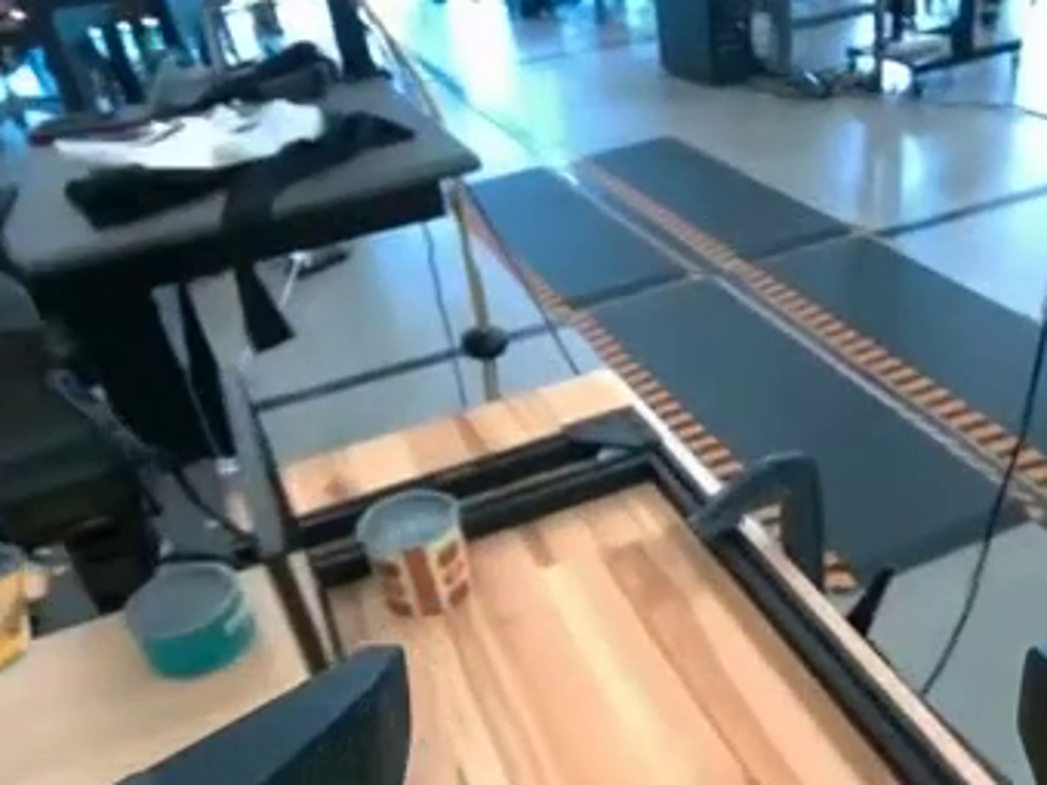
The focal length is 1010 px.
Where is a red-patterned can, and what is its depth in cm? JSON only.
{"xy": [408, 531], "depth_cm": 64.7}
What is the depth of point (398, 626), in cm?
65.6
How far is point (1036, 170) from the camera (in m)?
3.587
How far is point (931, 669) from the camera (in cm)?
169.8
